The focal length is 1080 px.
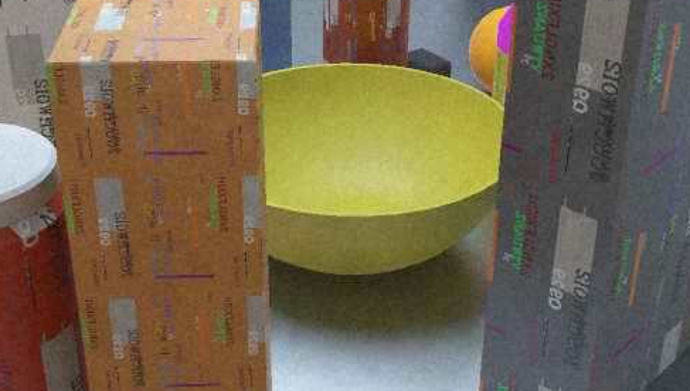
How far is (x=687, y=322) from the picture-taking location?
0.557 meters

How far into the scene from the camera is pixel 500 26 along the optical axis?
706 millimetres

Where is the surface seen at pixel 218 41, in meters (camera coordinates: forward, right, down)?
(0.383, -0.045, -0.055)

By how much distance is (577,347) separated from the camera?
48.0 cm

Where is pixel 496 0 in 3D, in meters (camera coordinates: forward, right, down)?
(1.034, 0.146, -0.187)

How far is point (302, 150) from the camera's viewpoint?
713 mm

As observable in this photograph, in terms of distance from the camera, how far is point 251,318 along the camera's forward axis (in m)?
0.422

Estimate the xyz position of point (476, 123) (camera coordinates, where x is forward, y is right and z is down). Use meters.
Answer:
(0.681, 0.083, -0.045)

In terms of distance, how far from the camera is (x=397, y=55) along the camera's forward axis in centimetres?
74.5

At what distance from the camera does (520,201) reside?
47.1 centimetres

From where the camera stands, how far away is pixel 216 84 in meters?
0.372

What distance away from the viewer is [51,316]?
455 mm
